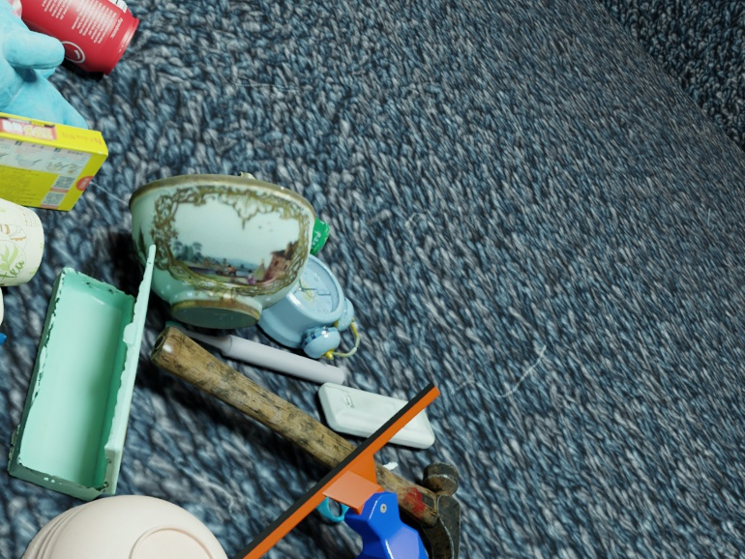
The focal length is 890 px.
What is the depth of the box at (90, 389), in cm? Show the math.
Edges: (149, 245), (108, 495)
Actual size parallel to the image plane ≈ 18.3 cm
Size in the image = √((149 - 108)² + (495 - 245)²) = 253 px
Depth = focal length · actual size / size in the image = 890 · 18.3 / 253 = 64.4 cm
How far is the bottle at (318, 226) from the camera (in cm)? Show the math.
Edges: (243, 172), (317, 253)
Actual size parallel to the image plane ≈ 11.2 cm
Size in the image = √((317 - 243)² + (253 - 172)²) = 110 px
Depth = focal length · actual size / size in the image = 890 · 11.2 / 110 = 90.6 cm
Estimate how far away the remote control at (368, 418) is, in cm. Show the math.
Edges: (320, 404), (432, 430)
Actual size parallel to the image plane ≈ 10.9 cm
Size in the image = √((432 - 320)² + (430 - 404)²) = 115 px
Depth = focal length · actual size / size in the image = 890 · 10.9 / 115 = 84.4 cm
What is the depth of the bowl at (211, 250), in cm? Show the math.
Edges: (133, 243), (312, 243)
Actual size parallel to the image plane ≈ 14.9 cm
Size in the image = 312 - 133 = 179 px
Depth = focal length · actual size / size in the image = 890 · 14.9 / 179 = 74.1 cm
